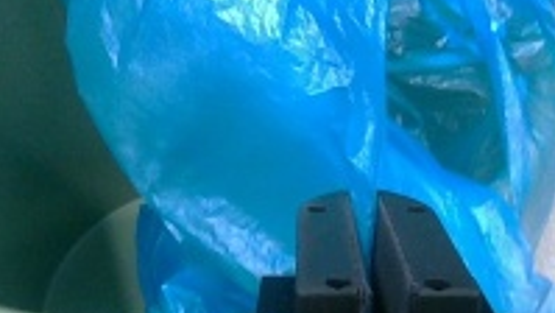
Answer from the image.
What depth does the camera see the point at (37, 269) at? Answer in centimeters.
31.0 centimetres, roughly.
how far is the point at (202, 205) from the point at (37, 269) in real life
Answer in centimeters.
Estimated: 21.2 centimetres.
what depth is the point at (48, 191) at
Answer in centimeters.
30.7 centimetres or so.
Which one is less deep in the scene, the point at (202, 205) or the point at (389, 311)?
That would be the point at (389, 311).
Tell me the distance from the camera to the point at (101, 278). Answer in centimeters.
Approximately 33.0 centimetres.
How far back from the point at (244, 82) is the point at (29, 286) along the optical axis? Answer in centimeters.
Approximately 18.6 centimetres.
